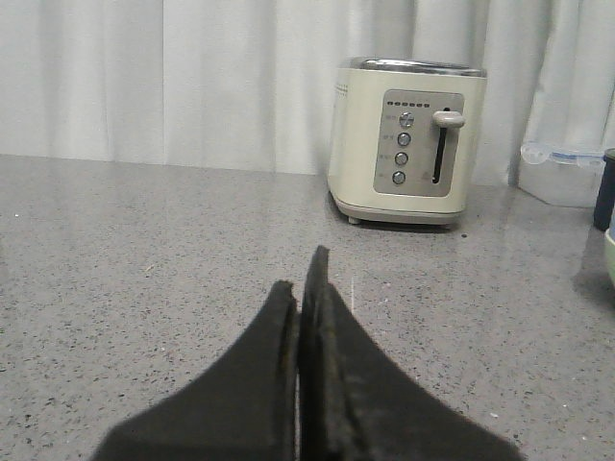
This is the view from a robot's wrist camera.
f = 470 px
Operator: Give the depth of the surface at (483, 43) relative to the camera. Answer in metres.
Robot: Approximately 0.73 m.
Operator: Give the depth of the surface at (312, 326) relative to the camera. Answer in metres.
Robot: Approximately 0.10 m.
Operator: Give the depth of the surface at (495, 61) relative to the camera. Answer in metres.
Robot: Approximately 0.72 m.
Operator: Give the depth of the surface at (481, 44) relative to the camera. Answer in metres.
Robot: Approximately 0.74 m.
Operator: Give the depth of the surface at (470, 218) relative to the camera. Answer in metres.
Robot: Approximately 0.60 m.
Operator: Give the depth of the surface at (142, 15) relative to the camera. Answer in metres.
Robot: Approximately 0.70 m.
